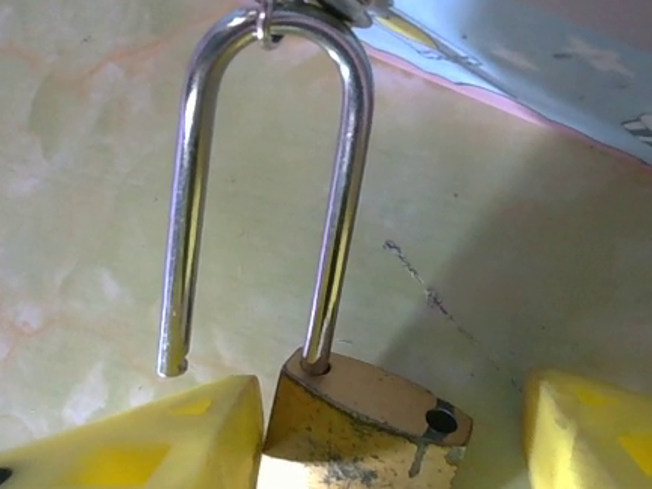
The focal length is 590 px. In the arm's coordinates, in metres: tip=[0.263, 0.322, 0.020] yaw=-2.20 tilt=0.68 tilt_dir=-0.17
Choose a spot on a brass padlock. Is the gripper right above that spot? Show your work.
Brass padlock: pixel (356, 432)
Spot straight below the gripper: (393, 400)
Error right in the picture ≈ -0.003 m
Error up in the picture ≈ -0.002 m
Picture right, in the arm's axes = (cos(yaw), sin(yaw)) = (cos(-2.20), sin(-2.20)) = (-0.589, -0.808)
Picture up, in the arm's axes = (-sin(yaw), cos(yaw)) = (0.808, -0.589)
Move = error right × picture right + error up × picture up = -0.003 × (-0.589, -0.808) + (-0.002) × (0.808, -0.589) = (0.000, 0.004) m
Target = tip + move = (0.263, 0.322) + (0.000, 0.004) = (0.263, 0.326) m
Distance to move = √(0.000² + 0.004²) = 0.004 m
Lined up (within 0.02 m)? 0.004 < 0.02, so yes
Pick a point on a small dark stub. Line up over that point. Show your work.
Small dark stub: pixel (438, 422)
Spot straight below the gripper: (393, 400)
Error right in the picture ≈ 0.007 m
Error up in the picture ≈ -0.002 m
Picture right, in the arm's axes = (cos(yaw), sin(yaw)) = (cos(-2.20), sin(-2.20)) = (-0.589, -0.808)
Picture up, in the arm's axes = (-sin(yaw), cos(yaw)) = (0.808, -0.589)
Move = error right × picture right + error up × picture up = 0.007 × (-0.589, -0.808) + (-0.002) × (0.808, -0.589) = (-0.006, -0.004) m
Target = tip + move = (0.263, 0.322) + (-0.006, -0.004) = (0.257, 0.318) m
Distance to move = √((-0.006)² + (-0.004)²) = 0.007 m
Lined up to begin with (within 0.02 m)? 0.007 < 0.02, so yes
